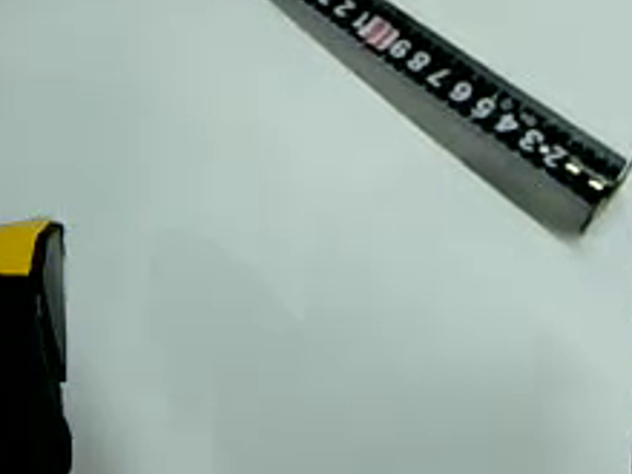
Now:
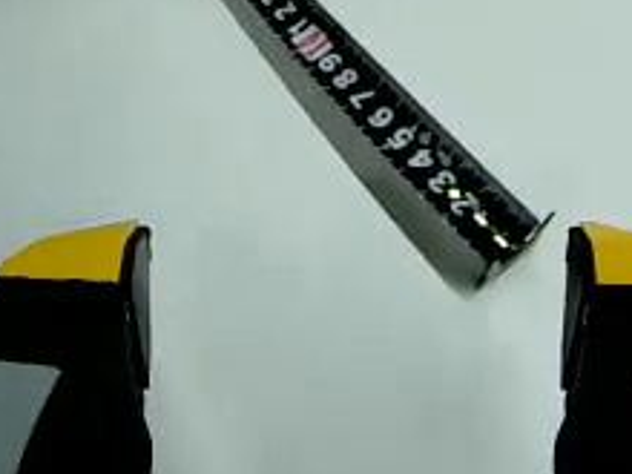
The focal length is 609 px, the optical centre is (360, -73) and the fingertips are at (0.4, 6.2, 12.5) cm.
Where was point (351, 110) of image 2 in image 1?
[432, 89]
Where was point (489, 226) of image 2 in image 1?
[582, 172]
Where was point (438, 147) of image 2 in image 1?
[520, 111]
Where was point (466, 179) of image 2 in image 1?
[553, 134]
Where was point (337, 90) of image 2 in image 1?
[413, 73]
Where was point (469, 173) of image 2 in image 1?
[555, 129]
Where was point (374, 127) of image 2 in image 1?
[457, 101]
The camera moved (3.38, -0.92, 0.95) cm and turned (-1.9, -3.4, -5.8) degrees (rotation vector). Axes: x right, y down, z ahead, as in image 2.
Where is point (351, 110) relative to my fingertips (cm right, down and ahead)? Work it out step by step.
Same point in image 1: (432, 89)
Lens distortion: small
Corrected for the turn = (432, 89) rotated by (1.9, 3.4, 5.8) degrees = (452, 77)
Disparity in x = 452 - 351 = 101 px
Pixels from centre = 452 - 360 = 92 px
Depth = (focal length · move right - pixels from centre · move ahead) / disparity = (609 · 3.38 - 92 · 0.95) / 101 = (2058.42 - 87.4) / 101 = 1971.02 / 101 = 19.5 cm
Right of the camera ≈ -0.3 cm
Down from the camera ≈ 6.1 cm
Offset = (right, down, depth) - fingertips = (-0.3, 6.1, 19.5) - (0.4, 6.2, 12.5) = (-0.7, -0.1, 7.0) cm
Between the fingers? no
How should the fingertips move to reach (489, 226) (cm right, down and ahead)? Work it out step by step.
Same point in image 1: (582, 172)
Lens distortion: too large to triangulate
Depth by eye ≈ 15.9 cm
Right of the camera ≈ 3.7 cm
Down from the camera ≈ 8.7 cm
Offset = (right, down, depth) - fingertips = (3.7, 8.7, 15.9) - (0.4, 6.2, 12.5) = (3.3, 2.5, 3.4) cm
Between the fingers? no
